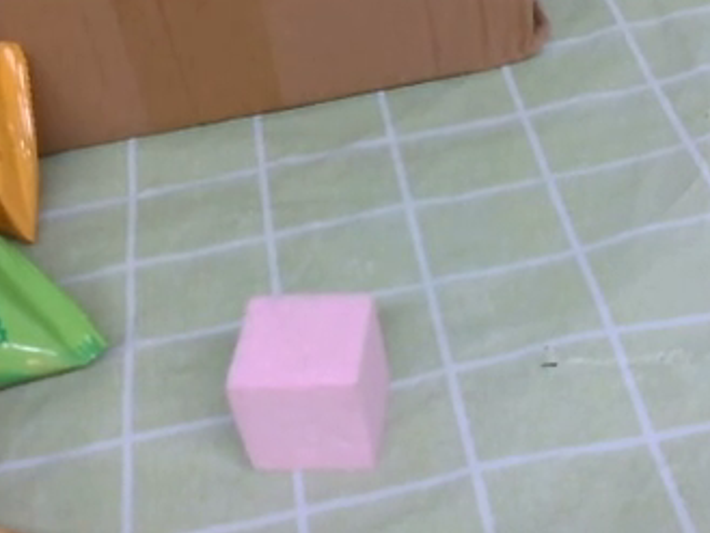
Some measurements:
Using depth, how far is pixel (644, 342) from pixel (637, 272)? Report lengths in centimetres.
Somewhere around 3 cm.
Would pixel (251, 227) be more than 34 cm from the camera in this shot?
yes
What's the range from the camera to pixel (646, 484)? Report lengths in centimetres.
Roughly 35 cm.
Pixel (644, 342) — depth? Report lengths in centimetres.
Around 39 cm.
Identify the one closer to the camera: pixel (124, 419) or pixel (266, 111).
It's pixel (124, 419).
